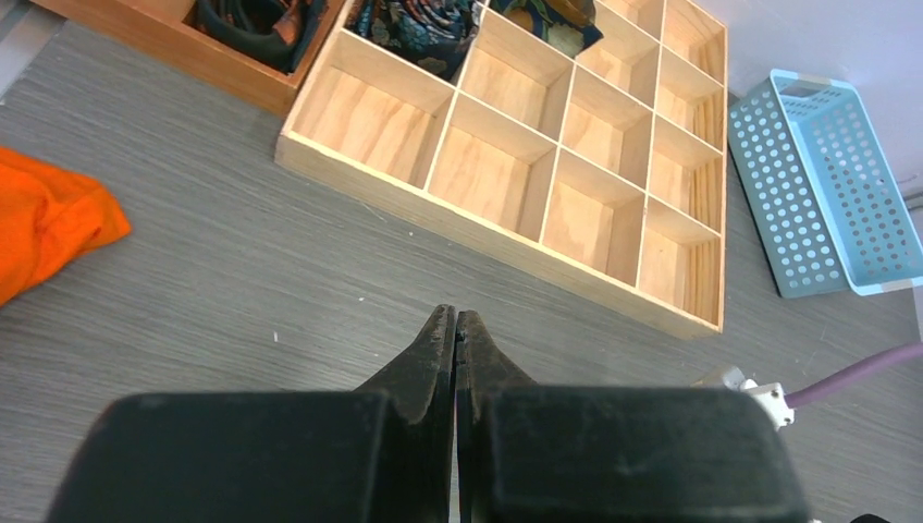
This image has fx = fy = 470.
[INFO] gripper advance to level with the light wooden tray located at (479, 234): 7.6 in
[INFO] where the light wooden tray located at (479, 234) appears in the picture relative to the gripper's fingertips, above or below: above
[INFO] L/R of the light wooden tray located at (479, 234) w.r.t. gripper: right
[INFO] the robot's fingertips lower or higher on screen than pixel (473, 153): lower
